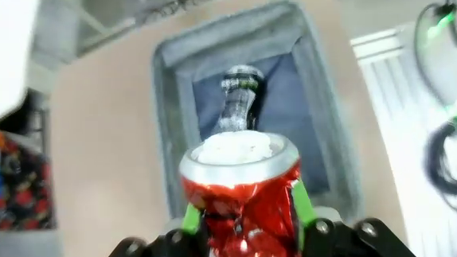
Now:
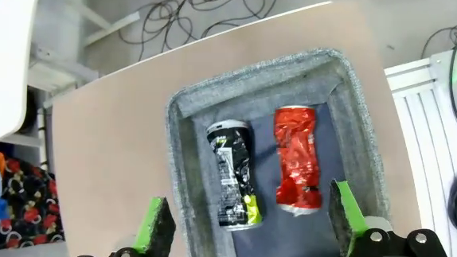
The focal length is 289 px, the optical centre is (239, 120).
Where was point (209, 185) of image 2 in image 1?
[188, 130]
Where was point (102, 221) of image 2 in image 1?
[90, 176]
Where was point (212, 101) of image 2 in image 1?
[191, 50]
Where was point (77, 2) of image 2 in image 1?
[76, 6]
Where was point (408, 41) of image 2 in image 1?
hidden
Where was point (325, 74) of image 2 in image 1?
[289, 27]
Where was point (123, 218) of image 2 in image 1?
[109, 171]
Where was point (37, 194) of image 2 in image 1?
[33, 175]
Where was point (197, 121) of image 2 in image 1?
[179, 74]
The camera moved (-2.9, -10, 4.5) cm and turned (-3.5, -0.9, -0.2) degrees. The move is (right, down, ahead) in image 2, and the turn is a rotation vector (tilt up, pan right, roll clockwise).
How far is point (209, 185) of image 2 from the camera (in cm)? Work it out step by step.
Match in image 1: (188, 130)
Lens distortion: small
Corrected for the turn = (188, 130) rotated by (3.5, 0.9, 0.2) degrees = (193, 112)
Parallax in y = 112 - 185 = -73 px
Pixels from centre = 112 - 120 = -8 px
Depth = (focal length * move down - pixels from centre * move ahead) / parallax = (289 * (-10) - (-8) * 4.5) / (-73) = (-2890 - (-36)) / (-73) = -2854 / (-73) = 39.1 cm
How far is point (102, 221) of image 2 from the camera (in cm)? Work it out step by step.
Match in image 1: (90, 176)
Lens distortion: too large to triangulate
Estimated depth: about 43.5 cm
